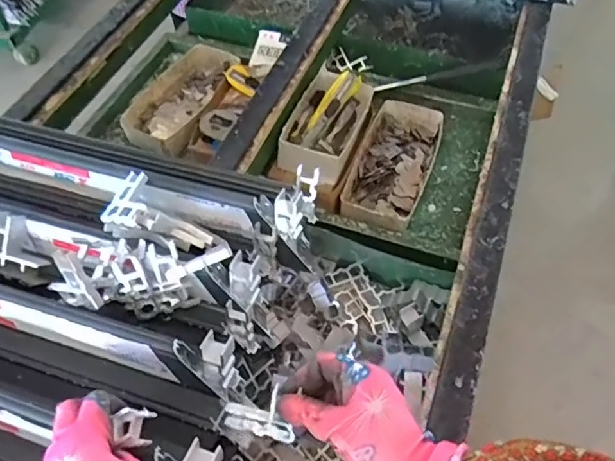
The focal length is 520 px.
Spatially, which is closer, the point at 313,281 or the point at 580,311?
the point at 313,281

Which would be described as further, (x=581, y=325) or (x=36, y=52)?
(x=36, y=52)

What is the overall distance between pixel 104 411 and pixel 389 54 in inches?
31.64

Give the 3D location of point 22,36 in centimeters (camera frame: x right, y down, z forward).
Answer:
(-108.2, -73.8, 195.8)

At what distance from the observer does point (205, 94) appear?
3.147 ft

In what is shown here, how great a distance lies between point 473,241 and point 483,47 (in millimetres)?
774

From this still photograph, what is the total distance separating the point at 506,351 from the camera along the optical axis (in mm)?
1727

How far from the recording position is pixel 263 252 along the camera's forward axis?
0.539 metres

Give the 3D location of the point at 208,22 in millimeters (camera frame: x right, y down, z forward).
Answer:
(-195, -412, 1020)

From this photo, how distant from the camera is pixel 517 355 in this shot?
170.7 cm

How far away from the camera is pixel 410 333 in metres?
0.667

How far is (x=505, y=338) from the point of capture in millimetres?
1728

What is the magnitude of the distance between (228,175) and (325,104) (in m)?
0.243

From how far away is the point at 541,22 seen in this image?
0.791 meters

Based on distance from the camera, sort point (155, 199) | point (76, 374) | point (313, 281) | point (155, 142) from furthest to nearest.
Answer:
point (155, 142), point (313, 281), point (155, 199), point (76, 374)

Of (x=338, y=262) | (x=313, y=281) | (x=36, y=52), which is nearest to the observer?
(x=313, y=281)

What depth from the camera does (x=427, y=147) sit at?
2.824ft

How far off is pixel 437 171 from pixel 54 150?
0.585m

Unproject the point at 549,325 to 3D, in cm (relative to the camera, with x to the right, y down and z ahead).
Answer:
(77.6, 30.6, 165.4)

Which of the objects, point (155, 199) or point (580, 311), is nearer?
point (155, 199)

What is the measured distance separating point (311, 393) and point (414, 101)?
0.669m

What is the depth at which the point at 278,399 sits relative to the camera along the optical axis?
16.59 inches

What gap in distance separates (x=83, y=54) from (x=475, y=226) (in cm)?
62.9
